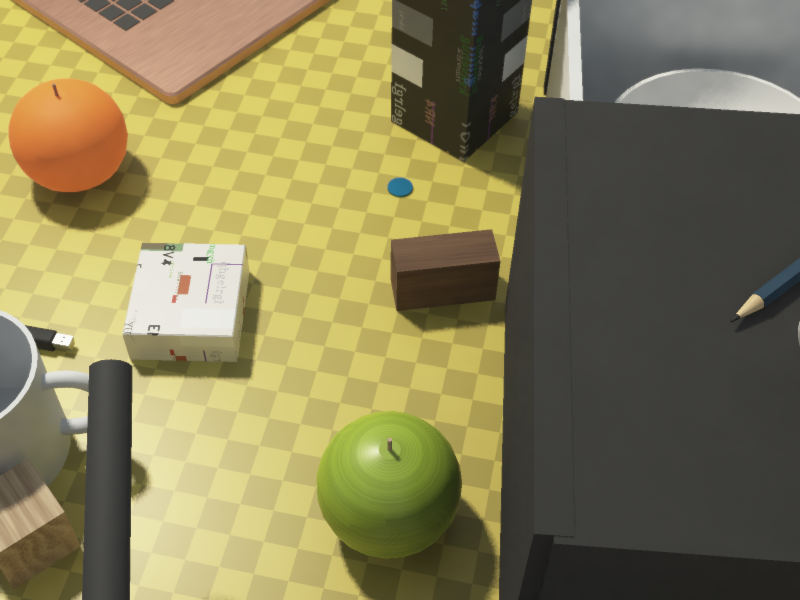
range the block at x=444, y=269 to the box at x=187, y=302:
170 mm
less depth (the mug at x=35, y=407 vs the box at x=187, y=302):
the mug
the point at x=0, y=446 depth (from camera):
622 mm
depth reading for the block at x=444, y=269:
738 mm
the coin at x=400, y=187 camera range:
836 mm
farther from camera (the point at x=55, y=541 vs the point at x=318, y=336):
the point at x=318, y=336
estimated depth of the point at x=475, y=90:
806 mm
